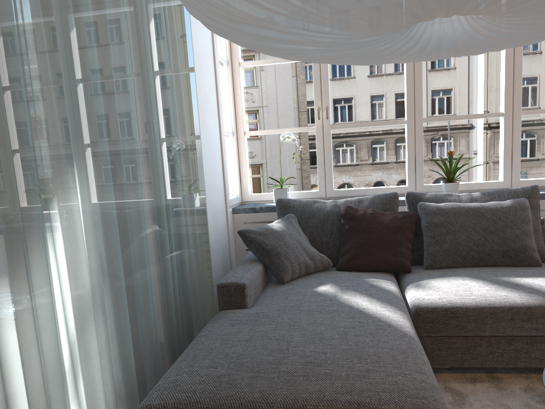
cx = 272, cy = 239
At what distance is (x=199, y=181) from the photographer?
2.82m

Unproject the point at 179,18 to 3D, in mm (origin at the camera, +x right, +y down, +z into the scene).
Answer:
(-510, -1208, 2568)

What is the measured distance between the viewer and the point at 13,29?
128 cm

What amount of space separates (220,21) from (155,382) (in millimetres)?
1534

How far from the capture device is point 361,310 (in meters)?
2.16

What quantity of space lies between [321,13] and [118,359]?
1.39 metres

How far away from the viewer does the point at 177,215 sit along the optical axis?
2436 millimetres

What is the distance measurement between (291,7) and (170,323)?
1634mm

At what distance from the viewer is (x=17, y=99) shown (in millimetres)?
1285

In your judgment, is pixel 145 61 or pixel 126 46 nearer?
pixel 126 46

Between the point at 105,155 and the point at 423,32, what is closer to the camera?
the point at 423,32

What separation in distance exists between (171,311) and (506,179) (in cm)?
266

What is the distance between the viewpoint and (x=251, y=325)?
205 centimetres

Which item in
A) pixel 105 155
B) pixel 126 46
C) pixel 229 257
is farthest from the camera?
pixel 229 257

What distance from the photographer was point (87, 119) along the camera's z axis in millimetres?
1628

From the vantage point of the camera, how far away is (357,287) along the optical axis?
8.33 ft

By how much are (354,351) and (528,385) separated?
3.61 ft

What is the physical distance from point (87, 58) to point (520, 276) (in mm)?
2336

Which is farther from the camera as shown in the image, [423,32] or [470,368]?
[470,368]

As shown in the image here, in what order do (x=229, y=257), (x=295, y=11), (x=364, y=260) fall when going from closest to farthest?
1. (x=295, y=11)
2. (x=364, y=260)
3. (x=229, y=257)

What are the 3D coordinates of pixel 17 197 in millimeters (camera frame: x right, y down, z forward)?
(-689, -115, 1273)

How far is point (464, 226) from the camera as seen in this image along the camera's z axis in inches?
111

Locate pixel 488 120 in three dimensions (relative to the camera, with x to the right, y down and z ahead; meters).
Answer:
(22.33, -12.36, 48.58)
